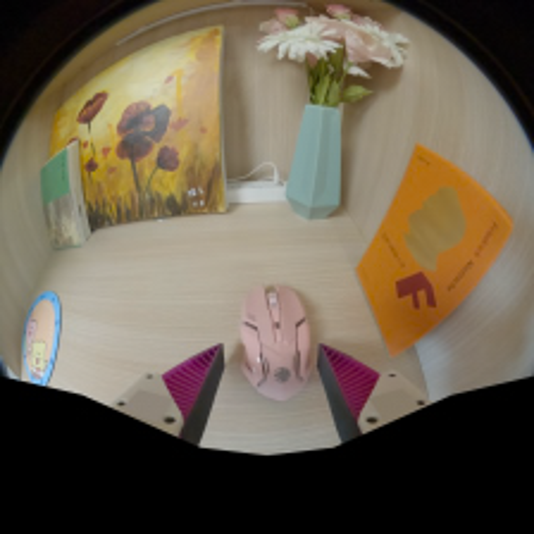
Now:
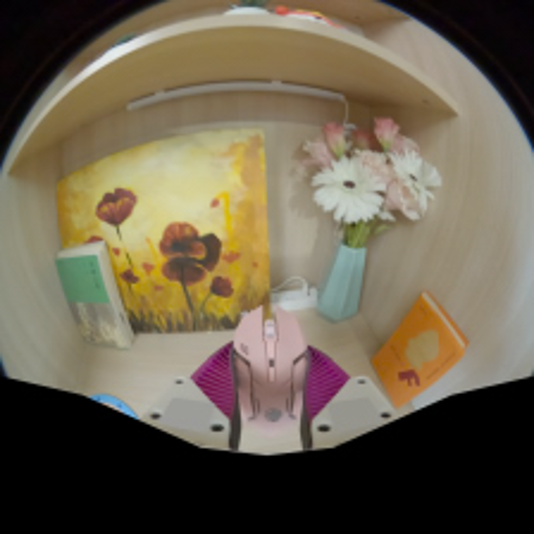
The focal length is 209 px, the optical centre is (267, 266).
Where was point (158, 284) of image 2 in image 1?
[111, 166]
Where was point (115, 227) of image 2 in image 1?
[87, 124]
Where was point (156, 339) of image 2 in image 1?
[108, 233]
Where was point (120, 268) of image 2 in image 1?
[85, 159]
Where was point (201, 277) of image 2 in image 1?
[149, 150]
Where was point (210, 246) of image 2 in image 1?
[160, 117]
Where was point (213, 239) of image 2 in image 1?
[163, 109]
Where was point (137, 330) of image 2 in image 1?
[93, 225]
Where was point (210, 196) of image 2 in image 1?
[166, 75]
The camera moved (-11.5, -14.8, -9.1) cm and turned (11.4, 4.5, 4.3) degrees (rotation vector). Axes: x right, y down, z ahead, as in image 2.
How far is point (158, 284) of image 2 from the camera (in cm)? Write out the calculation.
Same point in image 1: (111, 166)
Lens distortion: too large to triangulate
Depth ~ 37.5 cm
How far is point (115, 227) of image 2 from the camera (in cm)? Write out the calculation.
Same point in image 1: (87, 124)
Lens distortion: too large to triangulate
Depth ~ 31.7 cm
